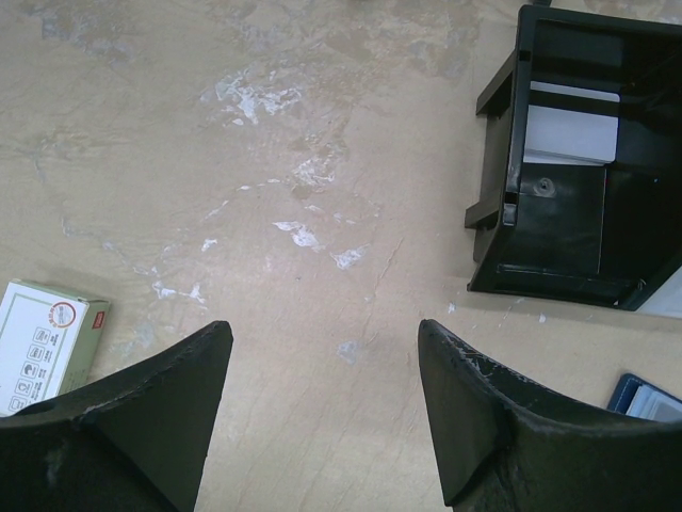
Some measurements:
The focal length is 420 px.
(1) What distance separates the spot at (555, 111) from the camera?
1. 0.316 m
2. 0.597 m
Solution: 1. 0.316 m
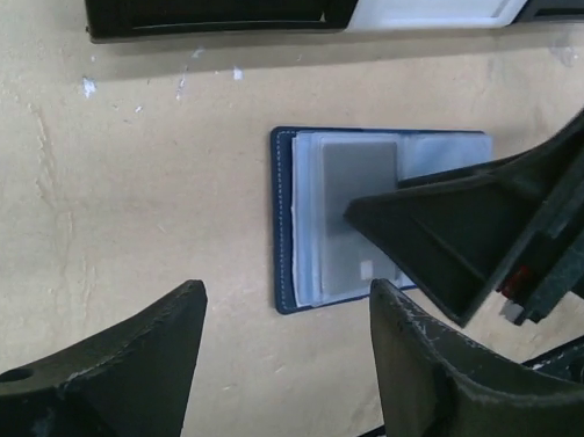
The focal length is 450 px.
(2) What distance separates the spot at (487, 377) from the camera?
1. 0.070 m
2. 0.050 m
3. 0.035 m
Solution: 1. 0.070 m
